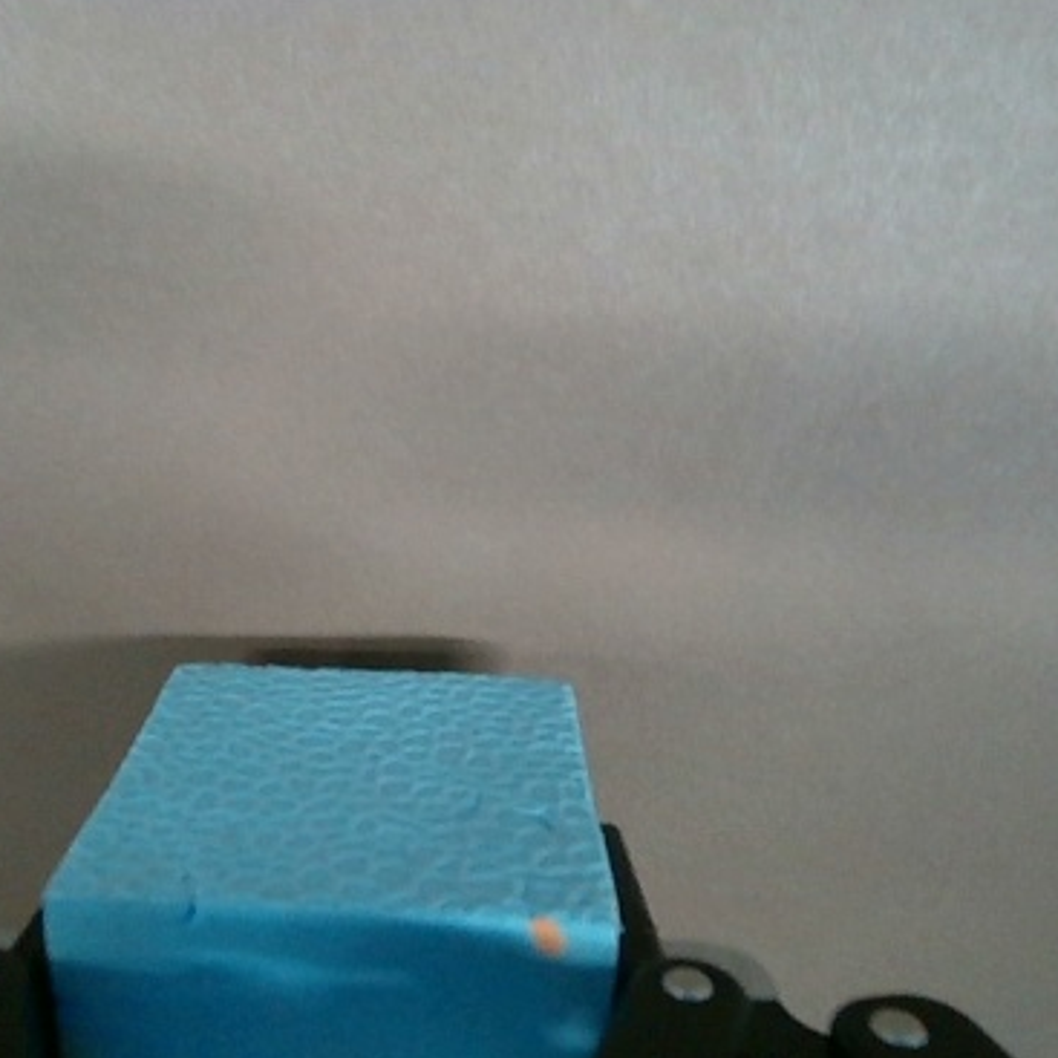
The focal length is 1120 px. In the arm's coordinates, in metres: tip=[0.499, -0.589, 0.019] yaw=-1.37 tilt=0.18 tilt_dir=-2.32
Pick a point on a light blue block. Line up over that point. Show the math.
Light blue block: at (335, 915)
Spot straight below the gripper: (352, 818)
Error right in the image ≈ -0.003 m
Error up in the image ≈ 0.033 m, ignoring height (the point only appears below the landing spot because of the viewpoint)
Image right, in the arm's axes = (cos(yaw), sin(yaw)) = (cos(-1.37), sin(-1.37)) = (0.199, -0.980)
Image up, in the arm's axes = (-sin(yaw), cos(yaw)) = (0.980, 0.199)
Move = error right · image right + error up · image up = -0.003 · (0.199, -0.980) + 0.033 · (0.980, 0.199) = (0.032, 0.010) m
Goal = tip + move = (0.499, -0.589) + (0.032, 0.010) = (0.531, -0.579) m
Length of the move = √(0.032² + 0.010²) = 0.034 m
Lined up to begin with (within 0.02 m)? 0.034 ≥ 0.02, so no
